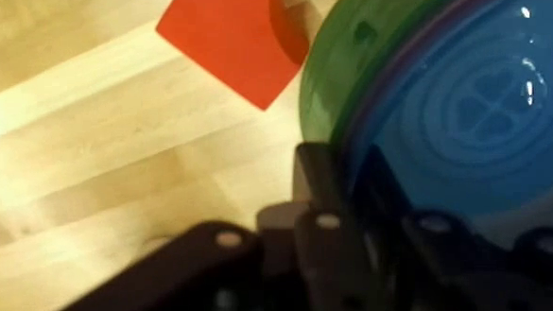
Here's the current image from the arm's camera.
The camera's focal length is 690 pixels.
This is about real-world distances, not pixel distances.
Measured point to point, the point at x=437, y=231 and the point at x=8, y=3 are 37.2 centimetres apart.
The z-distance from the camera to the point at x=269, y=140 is 42.8 centimetres.
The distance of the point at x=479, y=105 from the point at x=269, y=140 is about 22.1 centimetres.
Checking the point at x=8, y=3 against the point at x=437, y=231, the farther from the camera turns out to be the point at x=8, y=3.
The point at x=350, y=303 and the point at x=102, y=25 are 35.4 centimetres apart.
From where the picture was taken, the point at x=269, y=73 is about 37.0 centimetres away.
